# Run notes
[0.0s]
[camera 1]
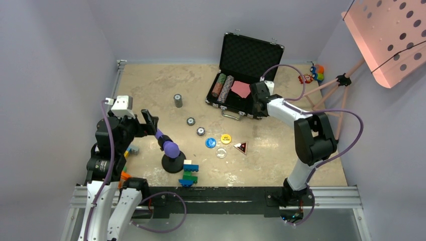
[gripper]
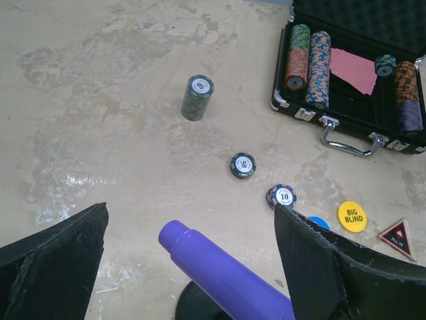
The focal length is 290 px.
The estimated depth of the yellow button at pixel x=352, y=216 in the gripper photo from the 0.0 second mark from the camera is 18.1 in.
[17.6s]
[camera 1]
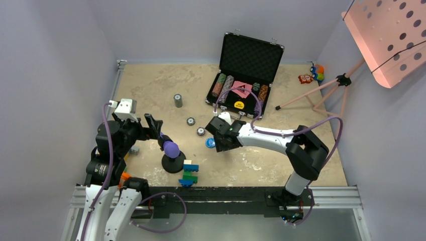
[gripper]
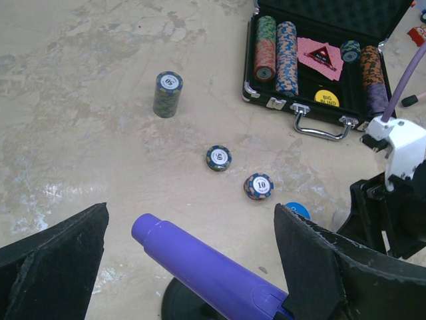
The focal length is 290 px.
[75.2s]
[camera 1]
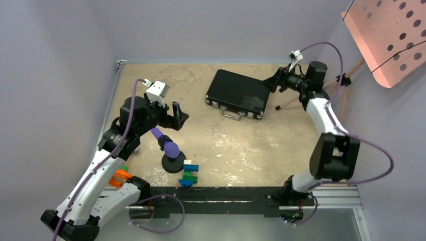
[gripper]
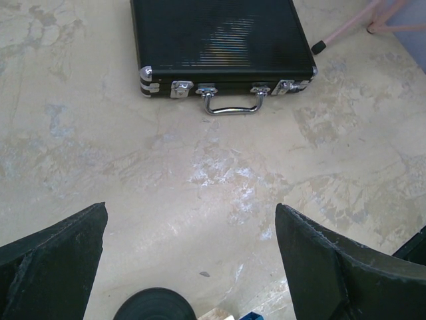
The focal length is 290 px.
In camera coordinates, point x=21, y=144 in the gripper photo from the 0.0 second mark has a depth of 15.3 in.
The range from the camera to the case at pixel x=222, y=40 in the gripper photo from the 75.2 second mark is 18.1 in.
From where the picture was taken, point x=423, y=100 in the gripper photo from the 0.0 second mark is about 22.1 in away.
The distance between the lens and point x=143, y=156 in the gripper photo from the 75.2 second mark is 16.8 in.
